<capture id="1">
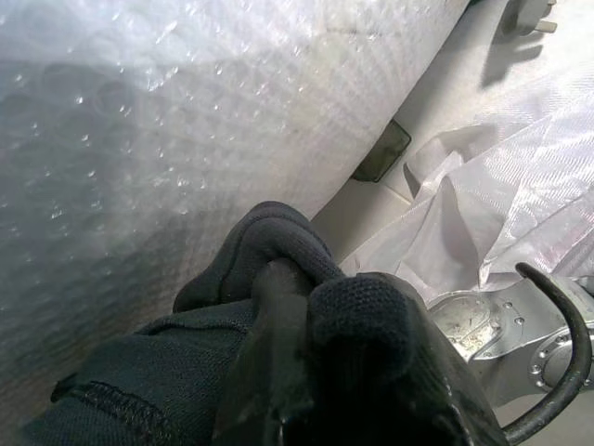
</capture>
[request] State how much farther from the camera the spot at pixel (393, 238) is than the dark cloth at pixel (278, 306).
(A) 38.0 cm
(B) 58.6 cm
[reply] A
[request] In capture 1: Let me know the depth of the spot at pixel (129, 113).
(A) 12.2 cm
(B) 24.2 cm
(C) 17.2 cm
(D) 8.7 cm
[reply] D
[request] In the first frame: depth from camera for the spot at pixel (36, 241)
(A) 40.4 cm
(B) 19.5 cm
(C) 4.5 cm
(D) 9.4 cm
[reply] D
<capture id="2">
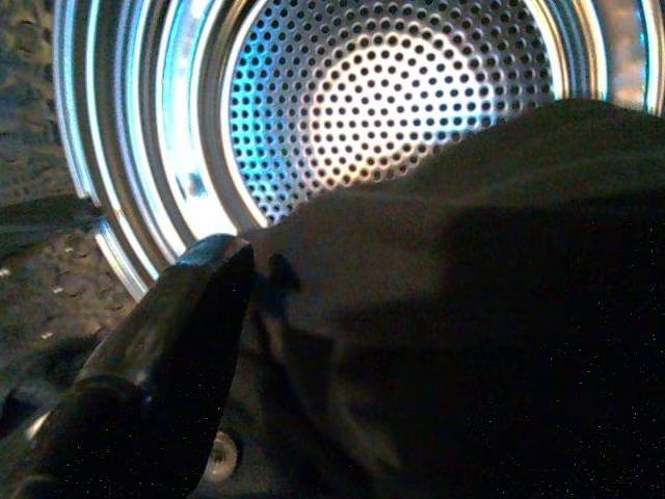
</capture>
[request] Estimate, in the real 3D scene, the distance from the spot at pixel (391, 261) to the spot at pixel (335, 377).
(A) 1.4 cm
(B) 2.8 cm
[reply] B
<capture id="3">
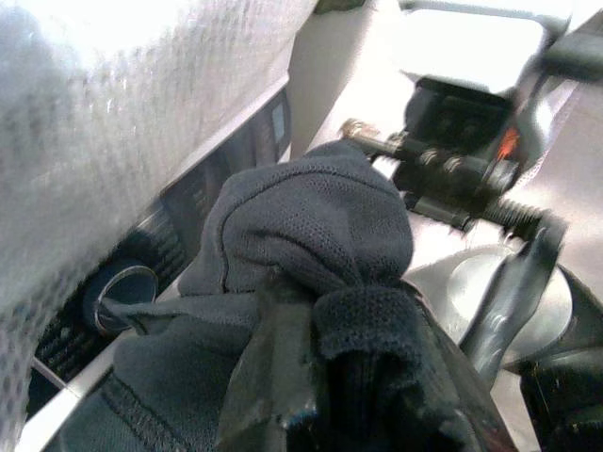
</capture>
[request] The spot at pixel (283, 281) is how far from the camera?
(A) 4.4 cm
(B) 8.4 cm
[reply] B
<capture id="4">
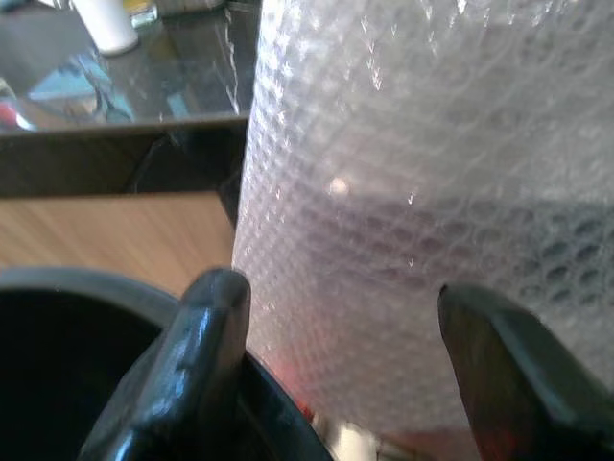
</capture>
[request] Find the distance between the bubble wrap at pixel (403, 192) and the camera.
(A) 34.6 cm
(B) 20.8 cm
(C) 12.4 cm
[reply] C
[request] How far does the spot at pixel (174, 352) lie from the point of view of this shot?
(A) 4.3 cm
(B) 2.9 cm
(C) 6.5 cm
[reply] C
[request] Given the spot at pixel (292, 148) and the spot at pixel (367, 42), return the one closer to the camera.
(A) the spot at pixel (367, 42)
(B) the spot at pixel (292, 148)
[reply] A
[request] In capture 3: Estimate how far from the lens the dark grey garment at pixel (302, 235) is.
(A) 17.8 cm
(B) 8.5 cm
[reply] B
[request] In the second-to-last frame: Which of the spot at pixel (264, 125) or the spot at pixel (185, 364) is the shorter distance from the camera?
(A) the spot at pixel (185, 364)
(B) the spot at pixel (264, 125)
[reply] A
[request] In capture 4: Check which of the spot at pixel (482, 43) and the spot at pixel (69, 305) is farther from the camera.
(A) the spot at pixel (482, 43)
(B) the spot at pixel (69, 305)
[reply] B
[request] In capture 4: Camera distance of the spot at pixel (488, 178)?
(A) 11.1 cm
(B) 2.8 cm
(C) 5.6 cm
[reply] A
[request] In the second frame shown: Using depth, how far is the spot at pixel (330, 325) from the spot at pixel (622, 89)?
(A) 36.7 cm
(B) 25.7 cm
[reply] A
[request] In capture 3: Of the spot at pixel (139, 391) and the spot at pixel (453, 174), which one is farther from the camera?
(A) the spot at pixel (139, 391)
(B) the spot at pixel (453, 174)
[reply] B
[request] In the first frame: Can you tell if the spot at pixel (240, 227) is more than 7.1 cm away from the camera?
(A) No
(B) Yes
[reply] B
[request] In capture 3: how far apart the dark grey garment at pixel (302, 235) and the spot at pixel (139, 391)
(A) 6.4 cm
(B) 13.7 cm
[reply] A
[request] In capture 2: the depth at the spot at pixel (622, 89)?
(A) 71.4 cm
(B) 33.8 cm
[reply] B
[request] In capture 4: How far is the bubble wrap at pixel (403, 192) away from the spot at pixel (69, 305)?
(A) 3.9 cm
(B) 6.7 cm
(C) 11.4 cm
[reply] C
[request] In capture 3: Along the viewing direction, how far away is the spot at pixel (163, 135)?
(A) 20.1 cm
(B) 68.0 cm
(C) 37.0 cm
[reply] A
